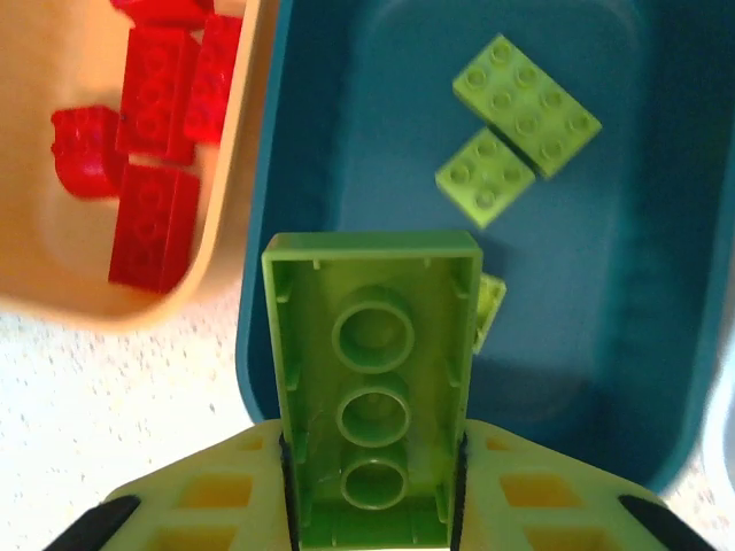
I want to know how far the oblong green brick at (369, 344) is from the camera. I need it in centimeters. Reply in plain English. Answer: Relative to the camera, the oblong green brick at (369, 344) sits at a depth of 8.2 cm.
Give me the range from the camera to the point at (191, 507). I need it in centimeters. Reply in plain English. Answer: The estimated depth of the point at (191, 507) from the camera is 6.5 cm.
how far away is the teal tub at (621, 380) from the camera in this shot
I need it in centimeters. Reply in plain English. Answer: Along the camera's viewing axis, the teal tub at (621, 380) is 18.8 cm out.
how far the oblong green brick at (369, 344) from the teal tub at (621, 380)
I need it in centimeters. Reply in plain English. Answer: Between the oblong green brick at (369, 344) and the teal tub at (621, 380), the distance is 15.3 cm.
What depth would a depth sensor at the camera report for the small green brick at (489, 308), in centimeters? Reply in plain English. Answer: Measured from the camera, the small green brick at (489, 308) is 19.6 cm away.
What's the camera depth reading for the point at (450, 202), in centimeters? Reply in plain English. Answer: From where the picture was taken, the point at (450, 202) is about 21.9 cm away.
